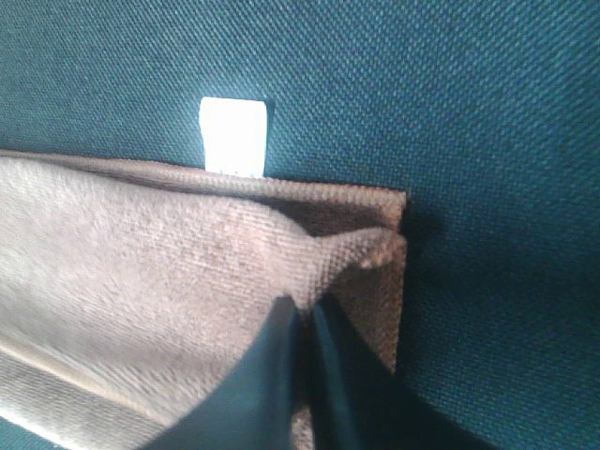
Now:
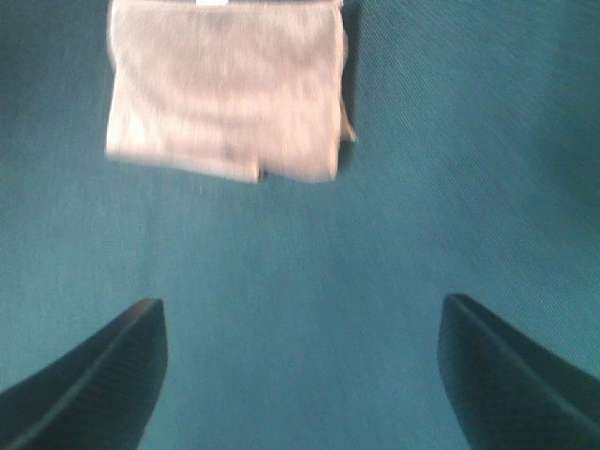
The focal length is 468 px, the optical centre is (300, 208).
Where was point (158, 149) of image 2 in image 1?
out of view
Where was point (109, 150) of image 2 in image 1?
out of view
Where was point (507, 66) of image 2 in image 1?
out of view
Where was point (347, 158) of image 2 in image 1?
out of view
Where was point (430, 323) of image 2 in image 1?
out of view
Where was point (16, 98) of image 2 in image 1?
out of view
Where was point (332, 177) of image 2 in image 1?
out of view
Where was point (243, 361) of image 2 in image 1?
out of view
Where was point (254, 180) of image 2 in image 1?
out of view
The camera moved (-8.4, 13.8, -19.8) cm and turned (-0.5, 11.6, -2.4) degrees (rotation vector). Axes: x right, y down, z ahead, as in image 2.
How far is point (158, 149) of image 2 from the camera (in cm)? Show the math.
In image 1: out of view, so can't triangulate
Depth by eye ≈ 40.3 cm
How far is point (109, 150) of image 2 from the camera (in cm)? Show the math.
In image 1: out of view, so can't triangulate
Depth by eye ≈ 41.5 cm
